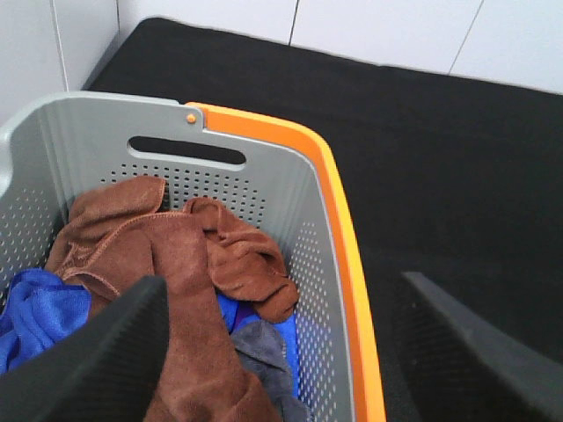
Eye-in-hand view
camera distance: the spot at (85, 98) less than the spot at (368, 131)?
yep

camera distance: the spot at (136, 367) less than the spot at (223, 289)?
yep

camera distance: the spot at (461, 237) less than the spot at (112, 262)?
nope

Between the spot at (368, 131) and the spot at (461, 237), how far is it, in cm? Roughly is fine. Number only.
26

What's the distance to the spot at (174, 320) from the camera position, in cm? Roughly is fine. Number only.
35

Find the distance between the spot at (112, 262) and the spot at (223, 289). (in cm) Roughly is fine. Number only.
10

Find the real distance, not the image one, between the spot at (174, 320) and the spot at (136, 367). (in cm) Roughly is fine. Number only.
27

